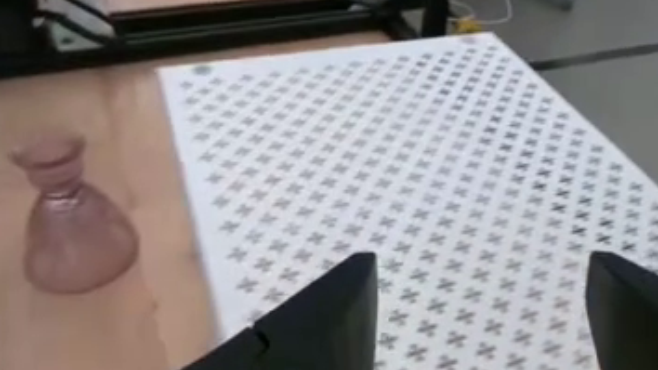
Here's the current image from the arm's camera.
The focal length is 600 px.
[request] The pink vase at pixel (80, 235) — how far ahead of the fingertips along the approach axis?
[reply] 9.1 inches.
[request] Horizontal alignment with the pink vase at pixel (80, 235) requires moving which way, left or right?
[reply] Left.
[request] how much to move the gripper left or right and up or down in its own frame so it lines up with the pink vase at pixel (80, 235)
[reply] 8.6 inches left / 4.3 inches down.
